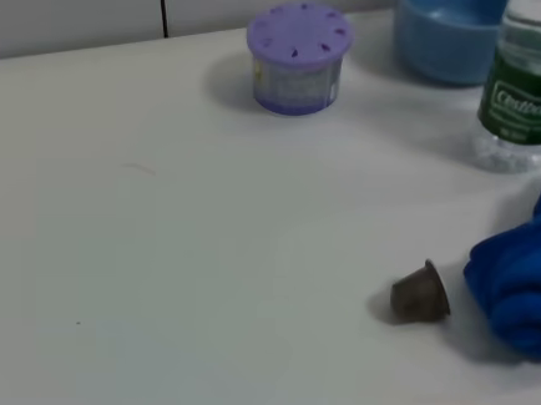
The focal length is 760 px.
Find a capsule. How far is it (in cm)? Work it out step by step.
Position in the image: (418, 293)
Edge pixels: (390, 307), (442, 286)
Size in the image = √((442 − 390)² + (307 − 286)²) = 56 px
True size ≈ 3.2 cm
Depth = focal length × true size / size in the image = 760 × 3.2 / 56 = 43.4 cm
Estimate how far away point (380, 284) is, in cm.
46.9
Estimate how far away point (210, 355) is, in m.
0.439
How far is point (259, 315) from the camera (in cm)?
45.6
